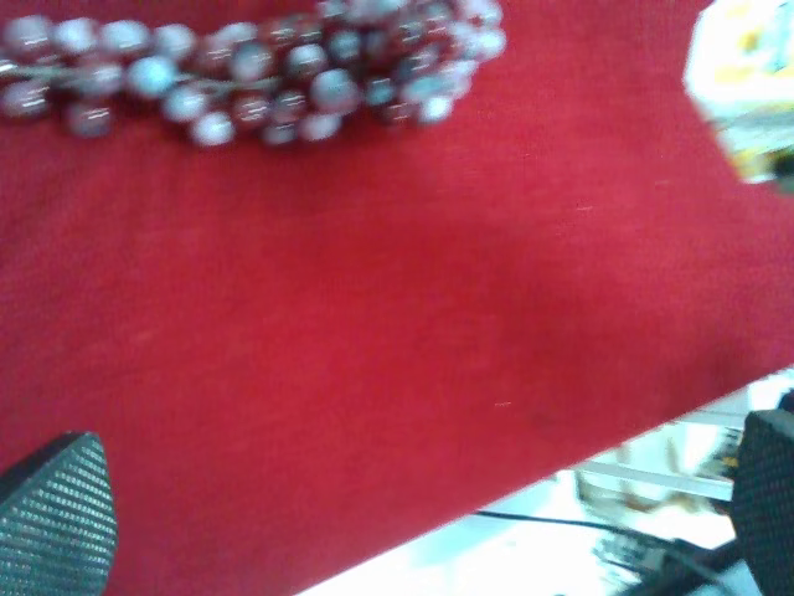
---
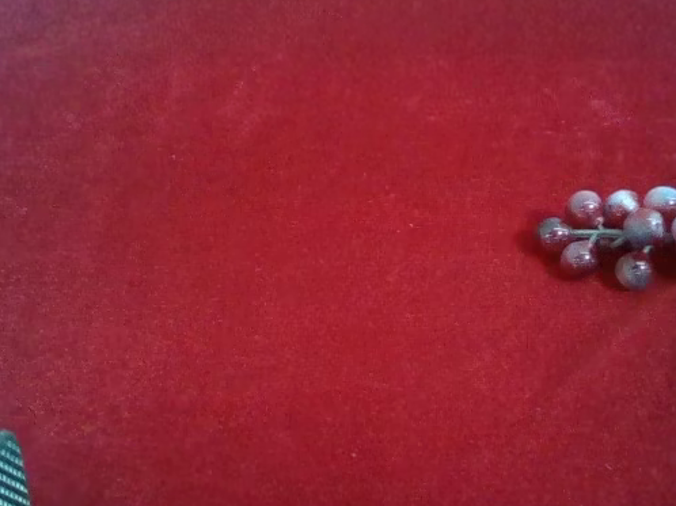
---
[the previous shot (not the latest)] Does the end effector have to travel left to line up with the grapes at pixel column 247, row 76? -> Yes
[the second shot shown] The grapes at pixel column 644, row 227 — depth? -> 40.4cm
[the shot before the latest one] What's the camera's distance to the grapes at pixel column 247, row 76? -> 37.0cm
